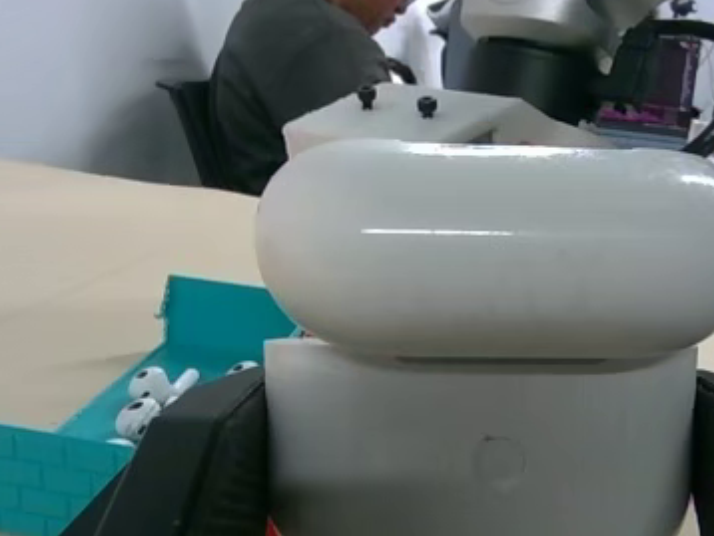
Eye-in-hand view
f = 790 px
what depth is the small rounded white case at 479,363 at
In cm, please. Tell me briefly.
=> Depth: 8.3 cm.
Report the depth value at point 288,469. In cm, please. Tell me briefly.
=> The camera is 8.9 cm from point 288,469.
Checking: how far is the small rounded white case at 479,363 from point 413,515, in cm? Tell me briefly.
=> About 1.8 cm, straight-line.
What depth does the camera see point 248,499 at, in cm? Tell me briefly.
=> That's 8.4 cm.
please estimate depth for point 575,262
In cm, please. Tell me briefly.
=> That's 7.5 cm.
What is the direct line distance between point 539,299 and point 288,469, in cm? Tell me briefly.
=> I get 3.5 cm.
How far off is point 248,499 from point 172,503, in cm? Tell me briefly.
=> My estimate is 1.6 cm.
